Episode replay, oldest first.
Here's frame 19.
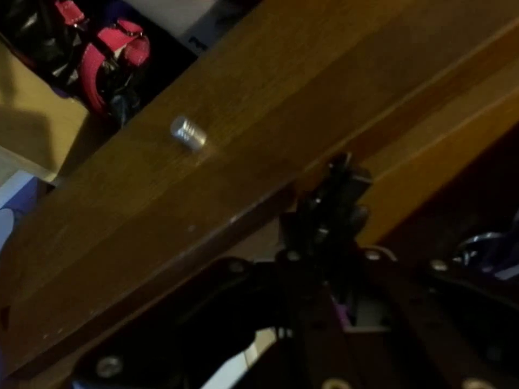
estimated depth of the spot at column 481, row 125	16.2 cm
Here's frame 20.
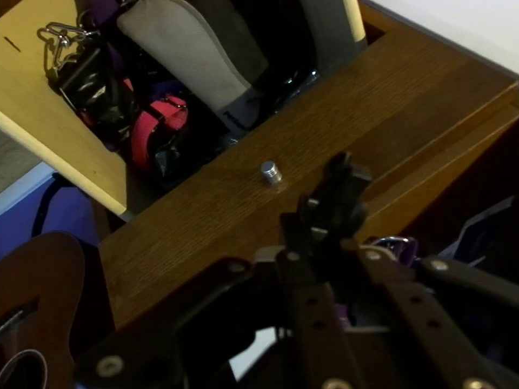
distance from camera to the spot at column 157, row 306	10.1 cm
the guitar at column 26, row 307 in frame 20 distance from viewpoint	74.8 cm
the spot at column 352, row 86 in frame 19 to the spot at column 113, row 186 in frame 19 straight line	16.0 cm
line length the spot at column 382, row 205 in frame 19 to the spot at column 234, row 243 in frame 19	7.1 cm
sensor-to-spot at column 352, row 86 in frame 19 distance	17.3 cm
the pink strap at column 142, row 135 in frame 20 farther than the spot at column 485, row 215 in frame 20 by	8.1 cm
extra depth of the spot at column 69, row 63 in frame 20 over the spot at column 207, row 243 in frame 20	10.0 cm
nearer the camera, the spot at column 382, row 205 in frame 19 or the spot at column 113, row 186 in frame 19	The spot at column 382, row 205 in frame 19
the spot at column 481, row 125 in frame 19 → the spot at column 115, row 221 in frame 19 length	19.3 cm
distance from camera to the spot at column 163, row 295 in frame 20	31.5 cm
